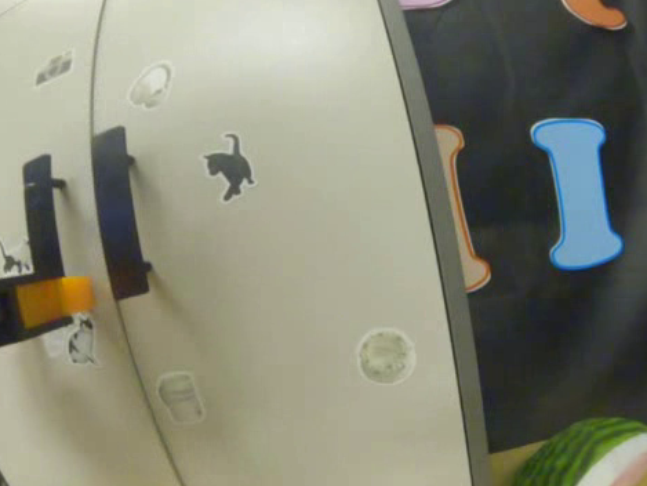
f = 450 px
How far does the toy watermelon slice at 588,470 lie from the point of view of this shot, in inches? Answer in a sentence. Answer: The toy watermelon slice at 588,470 sits about 14.8 inches away.
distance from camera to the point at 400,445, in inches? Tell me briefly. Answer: About 12.0 inches.
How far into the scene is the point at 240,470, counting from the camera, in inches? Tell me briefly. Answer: Around 12.5 inches.
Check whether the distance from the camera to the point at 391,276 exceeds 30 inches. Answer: No
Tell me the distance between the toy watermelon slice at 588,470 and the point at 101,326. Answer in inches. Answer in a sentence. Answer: The distance is about 21.4 inches.
